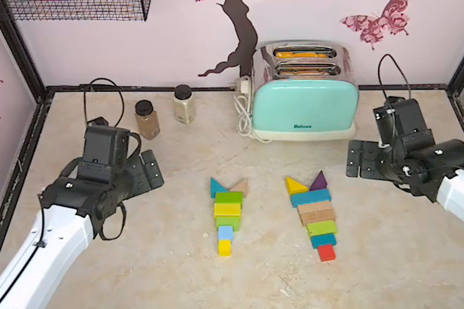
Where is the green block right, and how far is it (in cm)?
(313, 227), 96.0 cm
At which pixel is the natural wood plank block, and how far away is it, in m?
(308, 214), 0.975 m
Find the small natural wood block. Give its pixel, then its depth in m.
(241, 186), 1.020 m
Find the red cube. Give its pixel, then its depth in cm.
(327, 253), 92.7 cm
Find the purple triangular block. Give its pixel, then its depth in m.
(319, 183), 1.011 m
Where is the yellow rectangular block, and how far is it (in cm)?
(220, 210), 96.9 cm
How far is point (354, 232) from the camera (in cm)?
96.7
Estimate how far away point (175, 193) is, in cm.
103.1
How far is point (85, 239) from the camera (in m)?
0.546
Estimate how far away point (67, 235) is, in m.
0.516
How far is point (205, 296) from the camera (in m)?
0.874
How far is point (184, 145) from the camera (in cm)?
112.4
